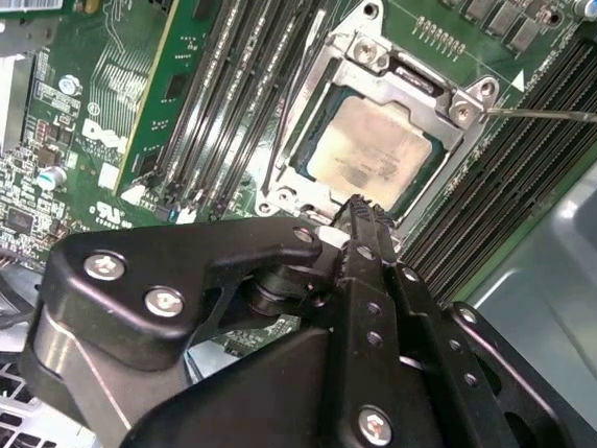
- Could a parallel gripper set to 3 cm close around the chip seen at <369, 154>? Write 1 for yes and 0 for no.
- 0
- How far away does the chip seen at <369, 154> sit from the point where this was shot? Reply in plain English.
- The distance between the lens and the chip seen at <369, 154> is 6.9 in.
